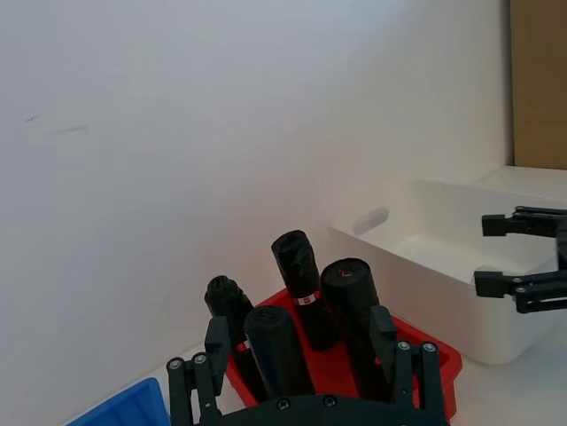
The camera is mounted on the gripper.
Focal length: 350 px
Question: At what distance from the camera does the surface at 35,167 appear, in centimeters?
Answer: 40.0 cm.

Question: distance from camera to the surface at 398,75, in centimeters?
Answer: 63.1 cm.

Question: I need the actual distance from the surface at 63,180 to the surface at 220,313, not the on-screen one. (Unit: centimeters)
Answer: 25.2 cm.

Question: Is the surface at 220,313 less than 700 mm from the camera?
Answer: Yes.

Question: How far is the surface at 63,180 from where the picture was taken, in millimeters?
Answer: 416 mm.

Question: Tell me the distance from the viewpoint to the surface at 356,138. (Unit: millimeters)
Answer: 613 mm.

